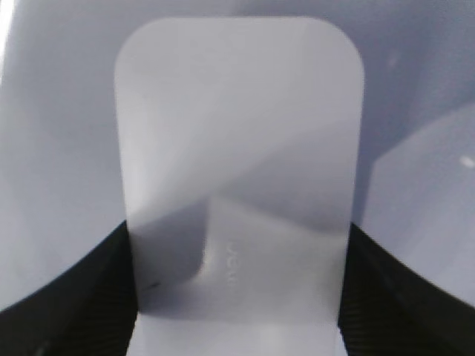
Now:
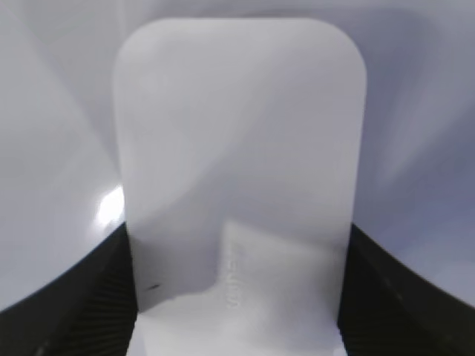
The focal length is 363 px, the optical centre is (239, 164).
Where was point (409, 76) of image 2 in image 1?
[34, 29]
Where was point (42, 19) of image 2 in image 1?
out of view
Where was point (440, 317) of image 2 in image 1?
on the gripper
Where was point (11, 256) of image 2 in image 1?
out of view
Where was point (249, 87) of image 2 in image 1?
out of view
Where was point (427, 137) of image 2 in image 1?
[78, 75]
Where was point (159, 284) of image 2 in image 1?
moved
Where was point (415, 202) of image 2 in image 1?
[104, 132]
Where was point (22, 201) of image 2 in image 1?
out of view
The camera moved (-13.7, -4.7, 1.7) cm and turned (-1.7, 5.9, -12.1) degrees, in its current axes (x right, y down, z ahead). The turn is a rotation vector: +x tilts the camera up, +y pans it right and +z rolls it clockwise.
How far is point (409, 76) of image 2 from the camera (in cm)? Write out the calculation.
Match in image 1: (34, 29)
Lens distortion: small
Corrected for the turn = (34, 29) rotated by (1.7, -5.9, 12.1) degrees = (16, -40)
Disparity in x = 16 - 409 = -393 px
Pixels from centre = 16 - 239 = -223 px
Depth = (focal length · move right - pixels from centre · move ahead) / disparity = (363 · (-13.7) - (-223) · 1.7) / (-393) = (-4973.1 - (-379.1)) / (-393) = -4594 / (-393) = 11.7 cm
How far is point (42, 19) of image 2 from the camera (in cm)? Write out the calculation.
Match in image 1: out of view, so can't triangulate
Estimated depth ≈ 11.4 cm
